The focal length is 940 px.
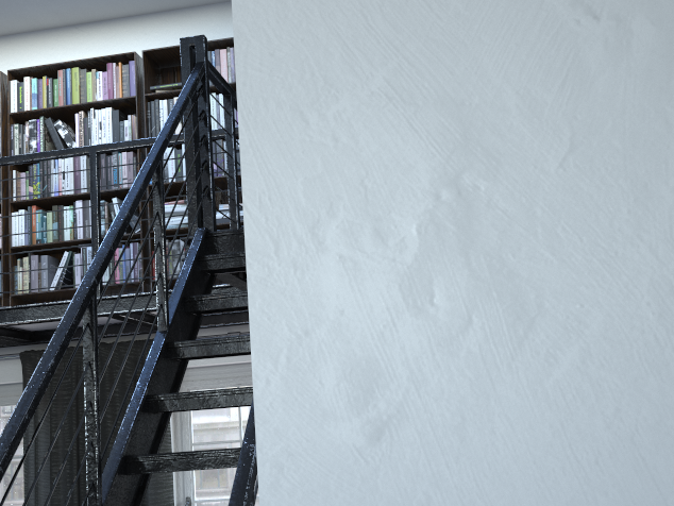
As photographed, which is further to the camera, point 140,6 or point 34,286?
point 140,6

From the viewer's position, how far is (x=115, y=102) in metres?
5.86

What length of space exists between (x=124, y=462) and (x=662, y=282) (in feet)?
6.81

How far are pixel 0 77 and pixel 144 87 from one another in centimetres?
97

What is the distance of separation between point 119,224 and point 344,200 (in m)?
1.95

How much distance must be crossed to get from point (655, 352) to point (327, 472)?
32cm

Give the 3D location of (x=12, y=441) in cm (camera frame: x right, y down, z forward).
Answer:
(-70, 41, 204)

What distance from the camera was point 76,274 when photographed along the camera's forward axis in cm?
568

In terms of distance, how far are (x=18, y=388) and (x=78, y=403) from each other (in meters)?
0.58

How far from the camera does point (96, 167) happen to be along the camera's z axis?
5.05 m

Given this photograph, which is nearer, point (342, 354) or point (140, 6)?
point (342, 354)

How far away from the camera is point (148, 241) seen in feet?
18.8

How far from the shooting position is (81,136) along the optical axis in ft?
19.2

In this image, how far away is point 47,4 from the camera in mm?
5979

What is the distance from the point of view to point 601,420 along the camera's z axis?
842 mm

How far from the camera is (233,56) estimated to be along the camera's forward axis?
18.8 ft

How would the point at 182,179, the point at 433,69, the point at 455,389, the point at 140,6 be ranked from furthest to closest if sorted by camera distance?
the point at 140,6
the point at 182,179
the point at 433,69
the point at 455,389

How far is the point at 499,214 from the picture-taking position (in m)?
0.89

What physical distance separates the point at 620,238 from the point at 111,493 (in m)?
1.99

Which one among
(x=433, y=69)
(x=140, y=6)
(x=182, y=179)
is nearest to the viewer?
(x=433, y=69)

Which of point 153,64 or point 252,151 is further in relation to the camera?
point 153,64

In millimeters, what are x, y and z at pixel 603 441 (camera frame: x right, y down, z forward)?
(238, 169, 839)

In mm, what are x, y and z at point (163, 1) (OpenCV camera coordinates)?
(-1109, -1604, 6045)
